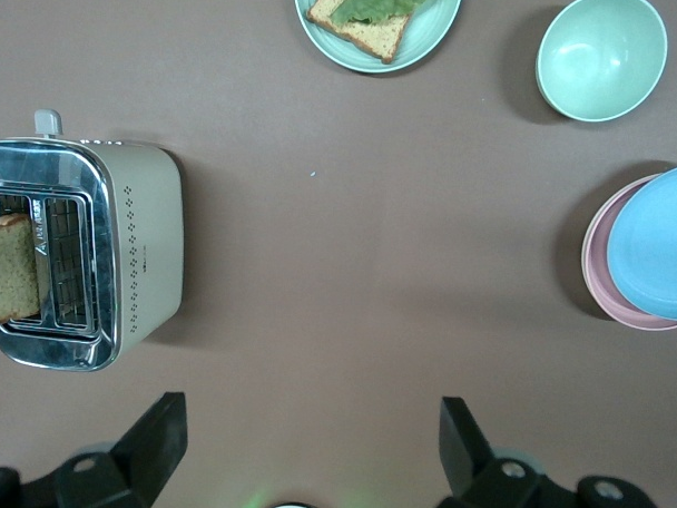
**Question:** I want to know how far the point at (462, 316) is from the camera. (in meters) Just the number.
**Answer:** 0.601

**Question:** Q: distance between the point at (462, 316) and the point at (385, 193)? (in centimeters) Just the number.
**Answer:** 20.3

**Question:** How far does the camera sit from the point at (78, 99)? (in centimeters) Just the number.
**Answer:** 58.5

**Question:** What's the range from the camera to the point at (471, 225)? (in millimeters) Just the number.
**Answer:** 574

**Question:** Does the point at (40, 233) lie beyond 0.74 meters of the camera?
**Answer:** no

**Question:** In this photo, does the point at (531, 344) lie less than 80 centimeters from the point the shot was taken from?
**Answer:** yes

